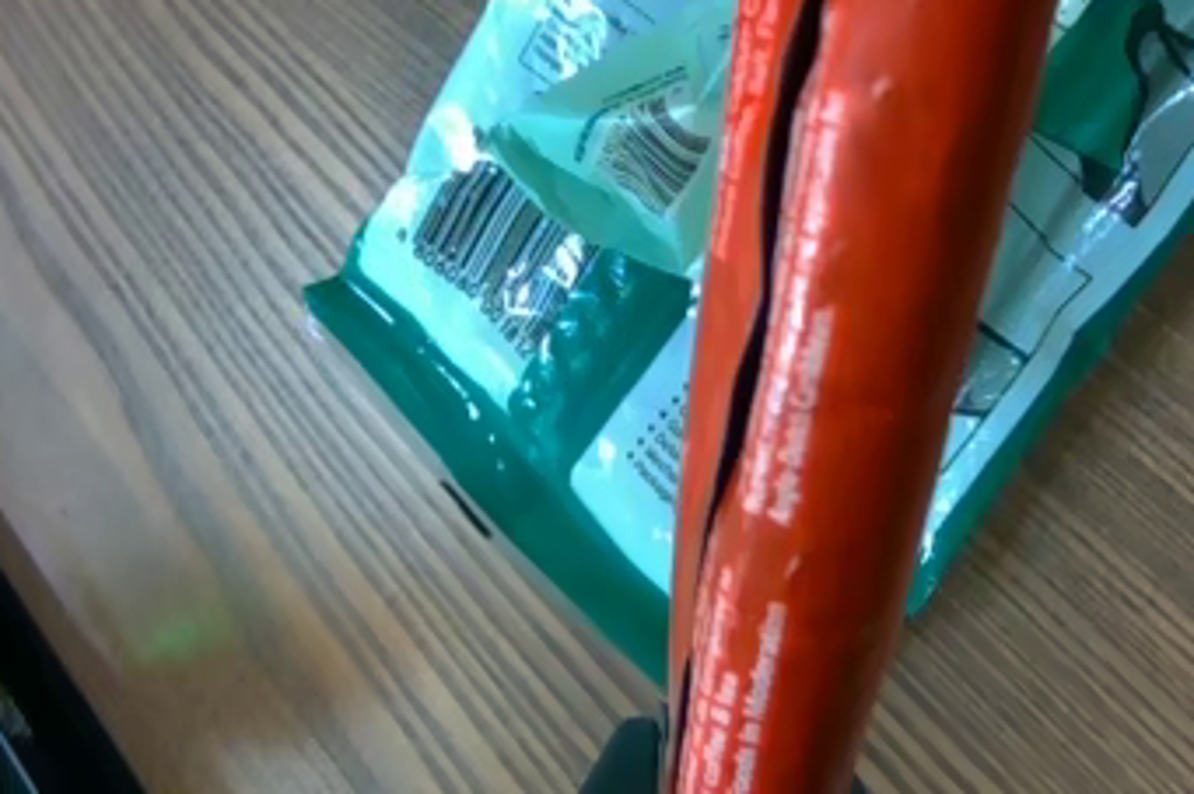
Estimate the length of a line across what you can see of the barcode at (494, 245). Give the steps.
Physical size ≈ 3.5 cm
Endpoints: (434, 192), (563, 306)
Size in pixels = sqrt((563 - 434)^2 + (306 - 192)^2) = 172 px
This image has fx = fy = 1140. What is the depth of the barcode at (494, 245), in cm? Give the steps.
Distance from the camera = focal length * physical size / size in pixels = 1140 * 3.5 / 172 = 23.2 cm
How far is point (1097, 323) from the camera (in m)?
0.166
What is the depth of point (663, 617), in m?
0.215
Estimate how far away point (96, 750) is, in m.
0.356
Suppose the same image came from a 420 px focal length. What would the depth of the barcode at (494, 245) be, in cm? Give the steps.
Distance from the camera = focal length * physical size / size in pixels = 420 * 3.5 / 172 = 8.5 cm
